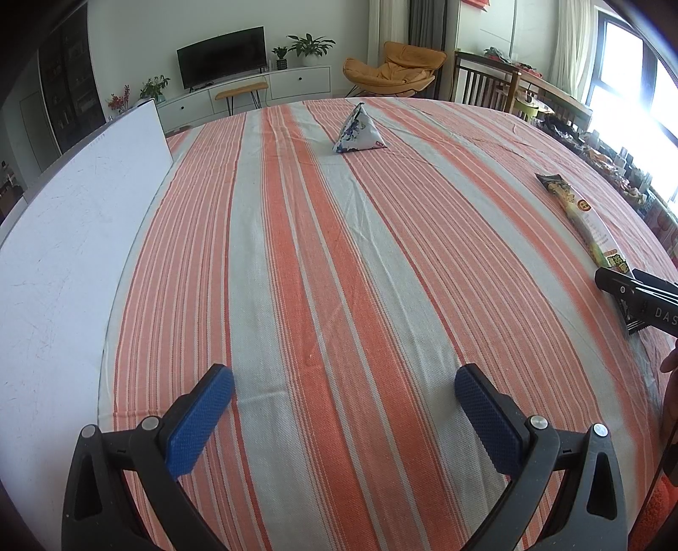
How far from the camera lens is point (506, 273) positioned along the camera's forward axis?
14.5 cm

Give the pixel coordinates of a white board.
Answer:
(71, 237)

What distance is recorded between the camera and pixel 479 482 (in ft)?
0.258

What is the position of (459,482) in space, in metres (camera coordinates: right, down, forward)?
(0.050, 0.081, 0.080)

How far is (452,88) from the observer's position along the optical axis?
1.656 m

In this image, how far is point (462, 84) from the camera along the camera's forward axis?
60.18 inches

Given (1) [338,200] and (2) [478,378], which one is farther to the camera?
(1) [338,200]

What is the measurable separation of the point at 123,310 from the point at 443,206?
24.9cm

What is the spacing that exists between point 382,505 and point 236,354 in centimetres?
9.7

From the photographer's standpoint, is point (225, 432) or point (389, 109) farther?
point (389, 109)

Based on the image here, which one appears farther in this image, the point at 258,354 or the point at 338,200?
the point at 338,200

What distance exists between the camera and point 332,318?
13.0cm

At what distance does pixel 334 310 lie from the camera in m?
0.133

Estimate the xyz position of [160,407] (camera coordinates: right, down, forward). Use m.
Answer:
(-0.094, 0.060, 0.100)

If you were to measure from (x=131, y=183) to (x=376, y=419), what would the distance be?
27.6cm

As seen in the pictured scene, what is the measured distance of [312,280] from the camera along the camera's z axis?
0.475 ft

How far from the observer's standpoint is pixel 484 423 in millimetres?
76

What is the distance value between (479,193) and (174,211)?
0.910 feet
